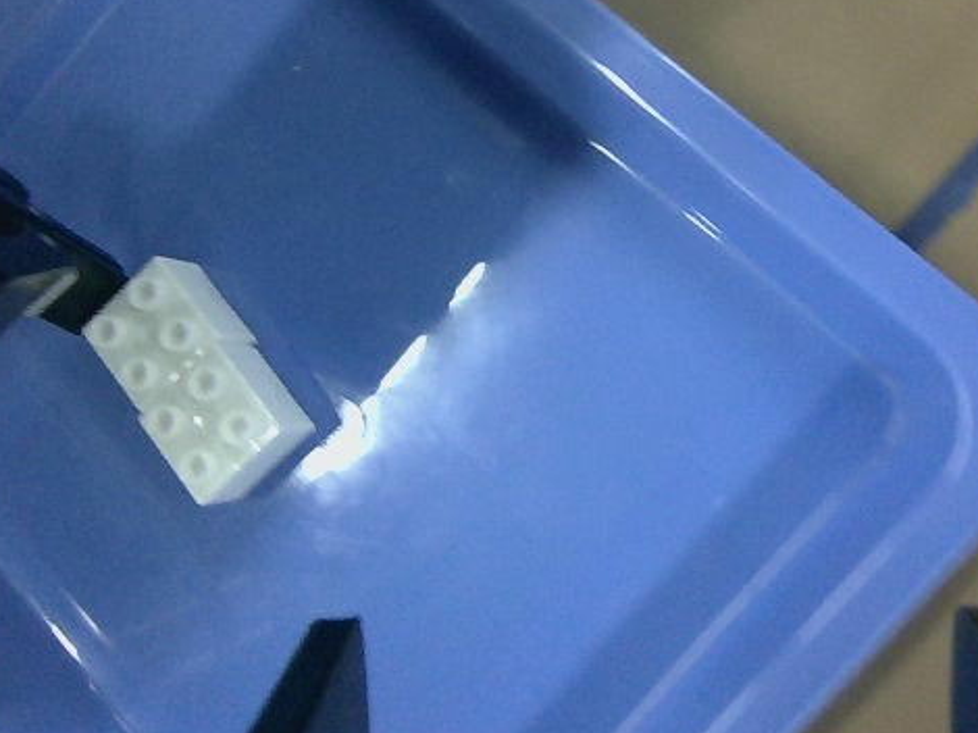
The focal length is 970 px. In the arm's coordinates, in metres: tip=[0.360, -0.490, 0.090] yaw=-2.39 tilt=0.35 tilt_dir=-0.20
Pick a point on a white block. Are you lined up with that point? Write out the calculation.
White block: pixel (171, 340)
Spot straight below the gripper: (704, 571)
Gap right in the image ≈ -0.140 m
Gap up in the image ≈ 0.062 m
Image right, in the arm's axes = (cos(yaw), sin(yaw)) = (cos(-2.39), sin(-2.39)) = (-0.731, -0.683)
Image up, in the arm's axes = (-sin(yaw), cos(yaw)) = (0.683, -0.731)
Move = gap right × image right + gap up × image up = -0.140 × (-0.731, -0.683) + 0.062 × (0.683, -0.731) = (0.145, 0.050) m
Goal = tip + move = (0.360, -0.490) + (0.145, 0.050) = (0.505, -0.440) m
Length of the move = √(0.145² + 0.050²) = 0.153 m
Lined up (within 0.02 m)? 0.153 ≥ 0.02, so no
